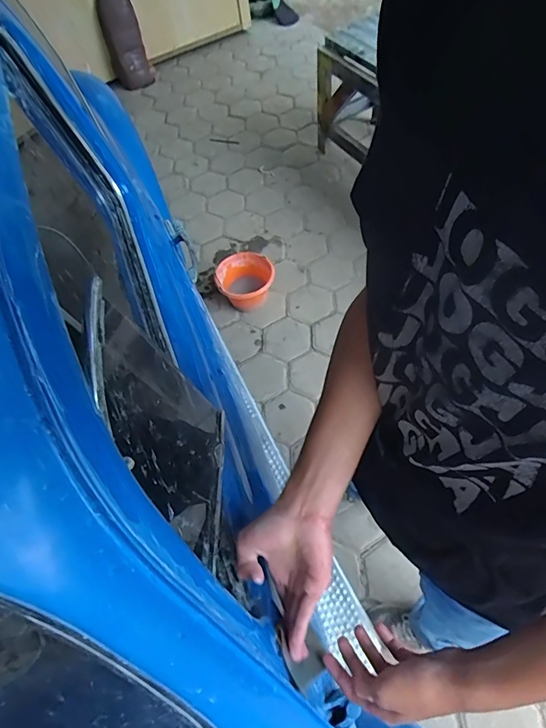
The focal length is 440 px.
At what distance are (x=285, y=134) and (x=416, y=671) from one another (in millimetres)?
2540

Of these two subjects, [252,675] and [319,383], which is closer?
[252,675]

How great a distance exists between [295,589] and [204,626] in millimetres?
151

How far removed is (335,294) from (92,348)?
1575 mm

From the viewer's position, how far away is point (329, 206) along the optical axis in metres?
2.078

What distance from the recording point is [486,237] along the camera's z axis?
9.19 inches

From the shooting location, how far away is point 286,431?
61.72 inches

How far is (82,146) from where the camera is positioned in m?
0.738

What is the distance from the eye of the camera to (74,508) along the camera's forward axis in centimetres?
26.7

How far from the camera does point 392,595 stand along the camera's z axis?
1.240 metres

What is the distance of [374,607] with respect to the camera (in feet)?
3.996

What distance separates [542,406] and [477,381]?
0.042 m

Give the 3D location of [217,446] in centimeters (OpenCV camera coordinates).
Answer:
(-6.9, 10.4, 54.7)

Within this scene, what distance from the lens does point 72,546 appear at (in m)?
0.263

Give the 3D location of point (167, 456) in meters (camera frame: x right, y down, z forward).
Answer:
(-0.104, 0.091, 0.429)

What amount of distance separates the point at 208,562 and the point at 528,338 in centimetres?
39.3

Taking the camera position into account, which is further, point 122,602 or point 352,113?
point 352,113

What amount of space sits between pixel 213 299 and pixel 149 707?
5.491ft

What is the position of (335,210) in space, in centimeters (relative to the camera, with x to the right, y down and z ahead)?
(29.2, -72.3, 204.8)

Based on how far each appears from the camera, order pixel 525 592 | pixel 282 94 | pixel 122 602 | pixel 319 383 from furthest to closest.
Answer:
pixel 282 94 > pixel 319 383 > pixel 525 592 > pixel 122 602

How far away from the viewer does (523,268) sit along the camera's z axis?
0.735ft

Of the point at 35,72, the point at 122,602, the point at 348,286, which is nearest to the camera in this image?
the point at 122,602

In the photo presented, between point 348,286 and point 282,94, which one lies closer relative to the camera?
point 348,286
